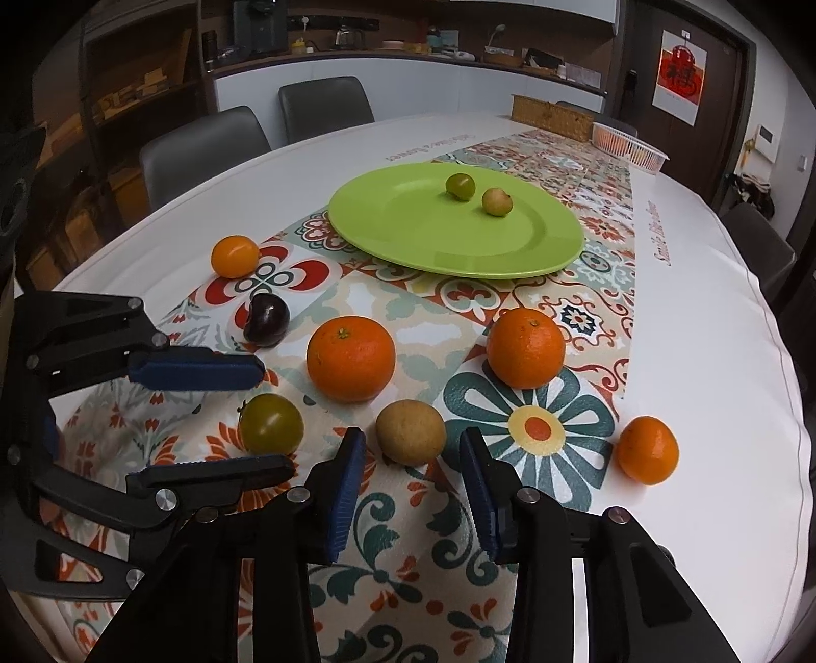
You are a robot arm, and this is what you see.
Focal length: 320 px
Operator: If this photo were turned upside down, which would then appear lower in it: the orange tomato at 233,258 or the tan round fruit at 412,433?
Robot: the orange tomato
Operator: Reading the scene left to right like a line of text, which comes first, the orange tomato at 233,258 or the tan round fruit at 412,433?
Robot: the orange tomato
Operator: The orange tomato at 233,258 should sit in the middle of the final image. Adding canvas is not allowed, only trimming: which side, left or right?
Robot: right
